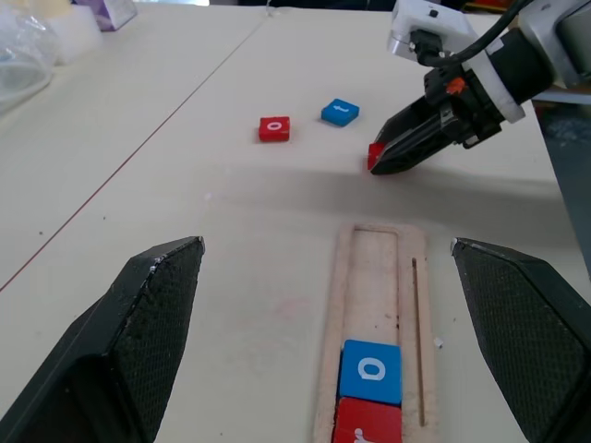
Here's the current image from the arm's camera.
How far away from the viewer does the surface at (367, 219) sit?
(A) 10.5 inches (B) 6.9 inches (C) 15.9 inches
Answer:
(A) 10.5 inches
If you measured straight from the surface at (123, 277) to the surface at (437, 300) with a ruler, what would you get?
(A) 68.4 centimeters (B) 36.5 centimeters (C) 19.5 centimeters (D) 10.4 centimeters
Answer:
(C) 19.5 centimeters
